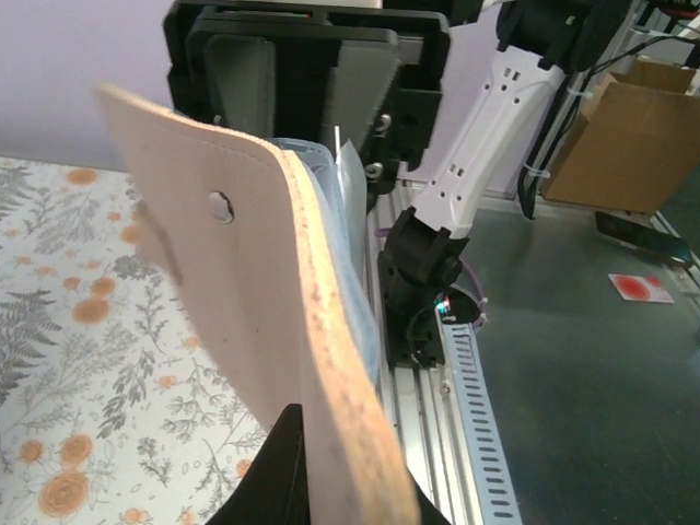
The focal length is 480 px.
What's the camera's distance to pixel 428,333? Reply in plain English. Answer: 0.61 meters from the camera.
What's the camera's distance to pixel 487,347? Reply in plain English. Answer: 0.62 meters from the camera.
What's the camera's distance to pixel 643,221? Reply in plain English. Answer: 0.92 meters from the camera.
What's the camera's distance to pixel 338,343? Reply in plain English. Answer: 0.07 meters from the camera.
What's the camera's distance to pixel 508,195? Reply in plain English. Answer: 0.90 meters from the camera.
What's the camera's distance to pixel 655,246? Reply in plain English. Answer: 0.84 meters from the camera.
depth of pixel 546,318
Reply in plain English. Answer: It's about 0.68 meters away.
